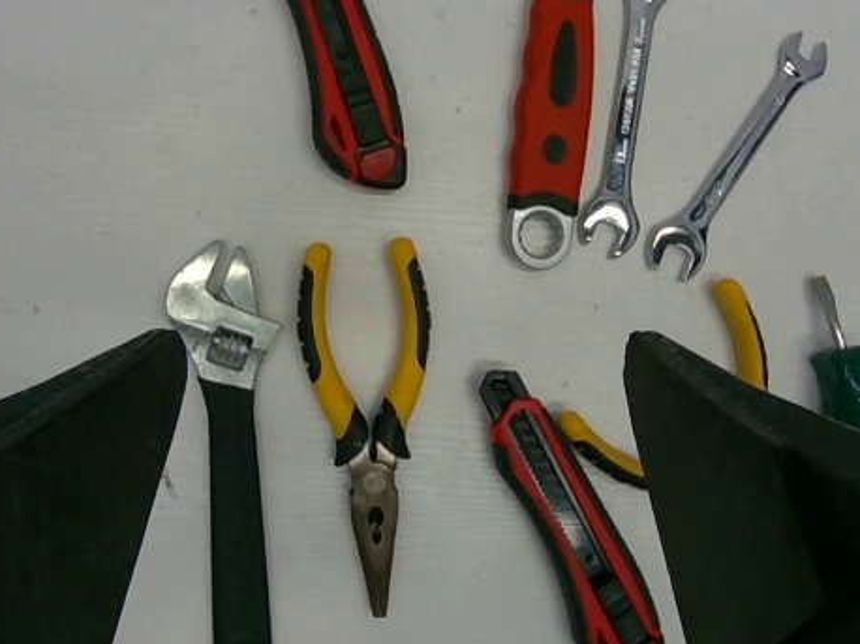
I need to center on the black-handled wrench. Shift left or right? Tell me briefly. I'd say left.
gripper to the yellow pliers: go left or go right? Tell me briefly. Left.
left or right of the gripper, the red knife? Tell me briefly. My answer: right.
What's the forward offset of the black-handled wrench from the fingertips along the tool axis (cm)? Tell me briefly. Something like 4.9 cm.
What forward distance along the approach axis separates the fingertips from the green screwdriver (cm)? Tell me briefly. It's 9.6 cm.
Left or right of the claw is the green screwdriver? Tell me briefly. Right.
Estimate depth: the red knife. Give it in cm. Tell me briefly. Maybe 32.6 cm.
